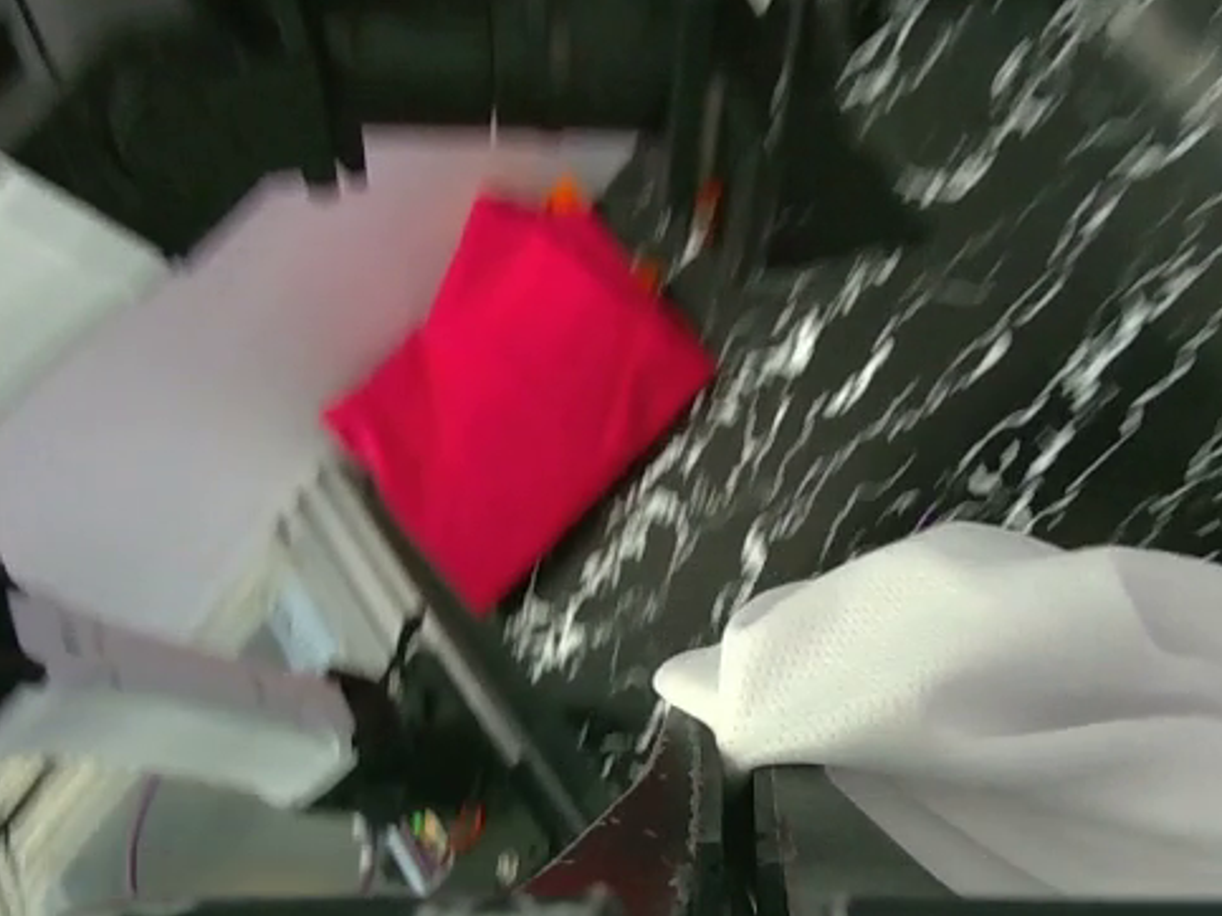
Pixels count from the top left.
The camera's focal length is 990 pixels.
Check whether the width of the cloth at pixel <545, 370> is under 5.6 in.
[1] Yes
[2] No
2
